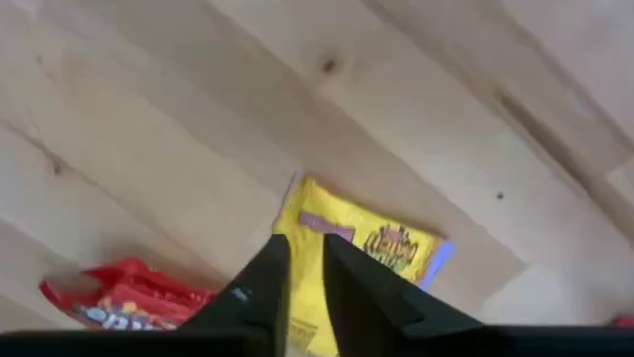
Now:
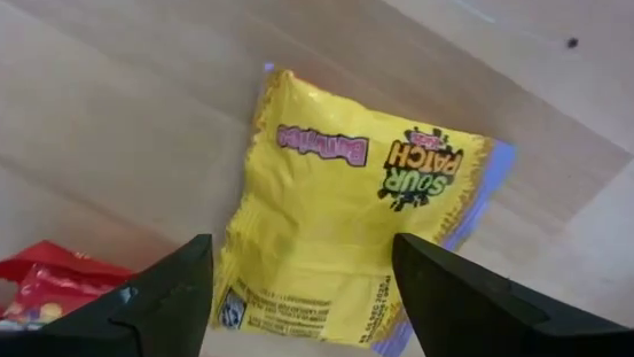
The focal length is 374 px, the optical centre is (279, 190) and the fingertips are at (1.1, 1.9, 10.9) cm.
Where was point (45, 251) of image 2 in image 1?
[134, 265]
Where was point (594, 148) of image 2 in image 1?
[505, 257]
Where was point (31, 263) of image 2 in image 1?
[123, 272]
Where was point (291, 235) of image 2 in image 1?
[299, 279]
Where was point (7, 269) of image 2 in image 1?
[104, 273]
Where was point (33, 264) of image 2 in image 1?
[124, 273]
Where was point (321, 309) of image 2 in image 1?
[310, 330]
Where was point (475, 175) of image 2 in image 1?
[426, 260]
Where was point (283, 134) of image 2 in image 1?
[302, 216]
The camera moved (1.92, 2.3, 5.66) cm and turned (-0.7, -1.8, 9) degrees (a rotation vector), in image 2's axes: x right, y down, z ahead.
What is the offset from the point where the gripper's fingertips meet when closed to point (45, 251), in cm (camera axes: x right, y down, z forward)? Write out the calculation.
Match in image 1: (134, 265)
Lens distortion: small
With the camera's turn undone = (134, 265) rotated by (0.7, 1.8, -9) degrees = (161, 280)
Parallax in x = 161 − 45 = 116 px
Pixels from centre = 161 − 279 = -118 px
Depth = (focal length × move right − pixels from centre × move ahead) / parallax = (374 × 1.92 − (-118) × 5.66) / 116 = (718.08 − (-667.88)) / 116 = 1385.96 / 116 = 11.9 cm
Right of the camera = (x − centre x) × depth / focal length = (45 − 279) × 11.9 / 374 = -7.4 cm
Down from the camera = (y − centre y) × depth / focal length = (251 − 190) × 11.9 / 374 = 1.9 cm
Offset = (right, down, depth) − fingertips = (-7.4, 1.9, 11.9) − (1.1, 1.9, 10.9) = (-8.5, 0.0, 1.0) cm
Is that point where the fingertips would close? no
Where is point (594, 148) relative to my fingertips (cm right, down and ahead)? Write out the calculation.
Match in image 1: (505, 257)
Lens distortion: small
With the camera's turn undone = (505, 257) rotated by (0.7, 1.8, -9) degrees = (529, 216)
Parallax in y = 216 − 148 = 68 px
Pixels from centre = 216 − 190 = 26 px
Depth = (focal length × move down − pixels from centre × move ahead) / parallax = (374 × 2.3 − 26 × 5.66) / 68 = (860.2 − 147.16) / 68 = 713.04 / 68 = 10.5 cm
Right of the camera ≈ 9.0 cm
Down from the camera ≈ -1.2 cm
Offset = (right, down, depth) − fingertips = (9.0, -1.2, 10.5) − (1.1, 1.9, 10.9) = (7.9, -3.1, -0.4) cm
Is that point where the fingertips would close? no
